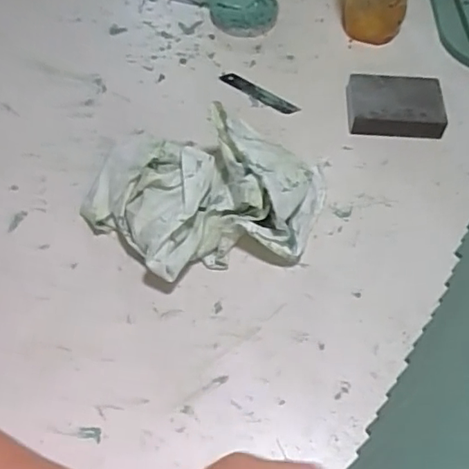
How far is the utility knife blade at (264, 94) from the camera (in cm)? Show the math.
Endpoints: (222, 74), (295, 113)
Physical size ≈ 9.3 cm
Size in the image = √((295 − 222)² + (113 − 74)²) = 83 px
Focal length ≈ 540 px
Distance = focal length × physical size / size in the image = 540 × 9.3 / 83 = 60.5 cm
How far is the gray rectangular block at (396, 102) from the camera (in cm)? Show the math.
Endpoints: (346, 104), (445, 109)
Physical size ≈ 10.8 cm
Size in the image = √((445 − 346)² + (109 − 104)²) = 99 px
Distance = focal length × physical size / size in the image = 540 × 10.8 / 99 = 58.9 cm
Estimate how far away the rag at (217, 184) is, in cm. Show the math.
Endpoints: (121, 143), (297, 262)
Physical size ≈ 19.4 cm
Size in the image = √((297 − 121)² + (262 − 143)²) = 212 px
Distance = focal length × physical size / size in the image = 540 × 19.4 / 212 = 49.4 cm
